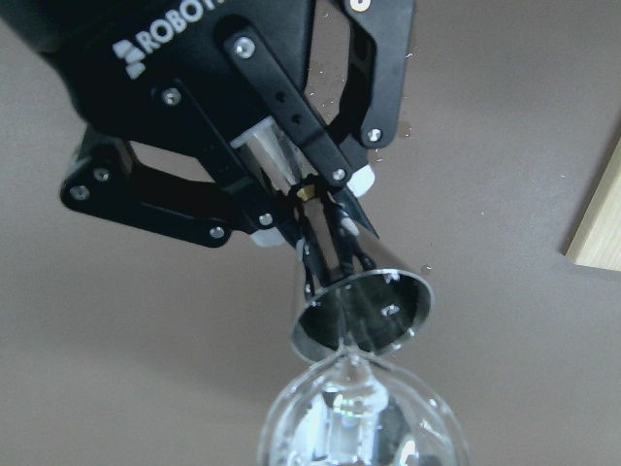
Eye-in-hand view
Q1. distance from camera to pixel x=401, y=21? Give it in centimeters.
A1. 13.8 centimetres

Q2. distance from camera to pixel x=325, y=418? Give it in centimeters.
A2. 11.6 centimetres

Q3. distance from camera to pixel x=601, y=142? Give it in centimeters.
A3. 40.0 centimetres

Q4. distance from camera to pixel x=231, y=126? Give it in centimeters.
A4. 14.6 centimetres

Q5. distance from camera to pixel x=201, y=308? Give it in centimeters.
A5. 45.0 centimetres

Q6. distance from camera to pixel x=96, y=62? Give it in centimeters.
A6. 12.7 centimetres

Q7. Give the depth of pixel x=581, y=193 relative to the camera. Give it in centimeters.
A7. 42.0 centimetres

